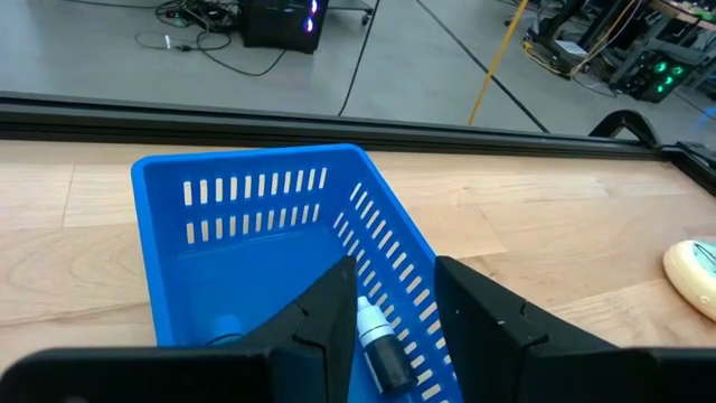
[request] In this photo, would you say the blue slotted basket near (281, 246) is down or up from the small dropper bottle near (380, 340)?
[reply] Up.
[request] Can you tell me whether moving the gripper 2 cm forward would leave its fingertips short of the small dropper bottle near (380, 340)? (yes/no)
[reply] Yes.
[request] Relative to the blue slotted basket near (281, 246), is the gripper on the right or the left in this photo?
[reply] Right.
